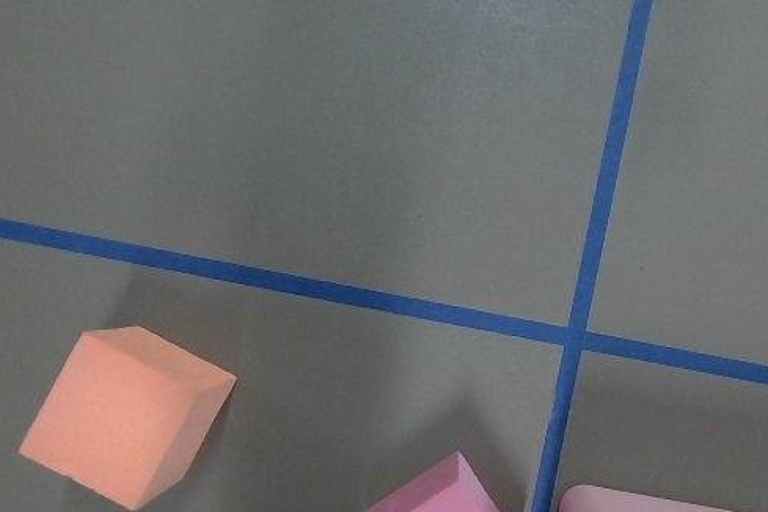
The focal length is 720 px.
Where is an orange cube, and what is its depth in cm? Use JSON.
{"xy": [134, 402], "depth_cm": 32.8}
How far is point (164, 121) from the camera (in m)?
0.382
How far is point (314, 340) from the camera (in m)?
0.386
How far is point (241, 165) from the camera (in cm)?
38.3
